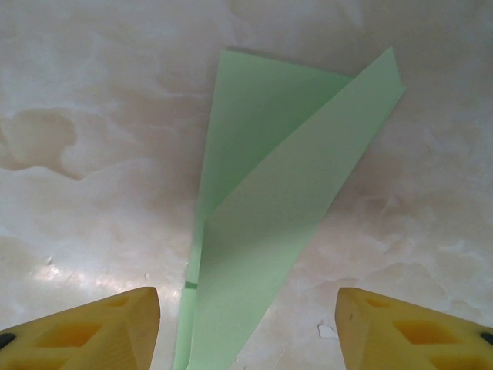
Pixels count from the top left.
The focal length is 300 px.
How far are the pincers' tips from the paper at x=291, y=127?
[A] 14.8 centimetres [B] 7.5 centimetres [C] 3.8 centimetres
B
